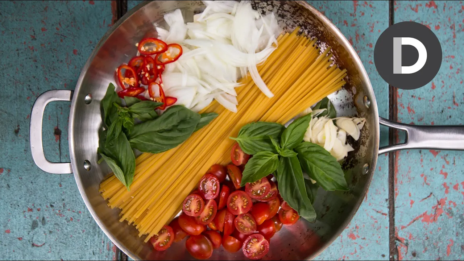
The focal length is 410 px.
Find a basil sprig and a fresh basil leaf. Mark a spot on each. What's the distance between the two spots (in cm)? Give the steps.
Basil sprig: pixel (142, 132), depth ≈ 40.7 cm
Fresh basil leaf: pixel (165, 130), depth ≈ 40.4 cm
Difference across the image ≈ 2.3 cm
Depth difference = 40.7 - 40.4 = 0.3 cm
Straight-line distance = √(difference across the image² + depth difference²) = √(2.3² + 0.3²) = 2.3 cm
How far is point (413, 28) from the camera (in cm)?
46.7
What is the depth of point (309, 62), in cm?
42.2
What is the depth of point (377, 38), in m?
0.46
